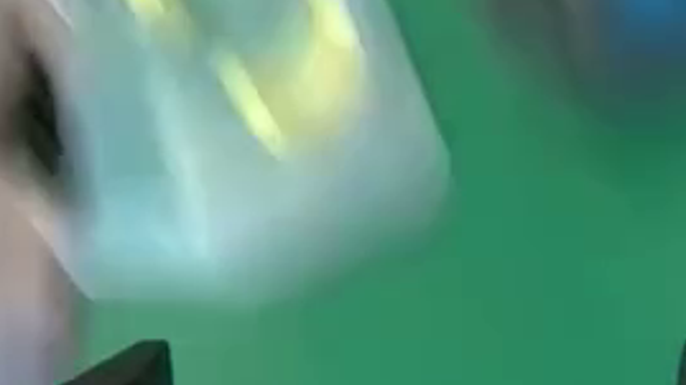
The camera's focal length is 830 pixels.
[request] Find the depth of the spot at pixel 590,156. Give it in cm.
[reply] 29 centimetres
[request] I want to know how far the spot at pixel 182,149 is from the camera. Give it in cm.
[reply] 40 centimetres
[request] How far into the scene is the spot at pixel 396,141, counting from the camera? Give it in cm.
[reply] 33 centimetres
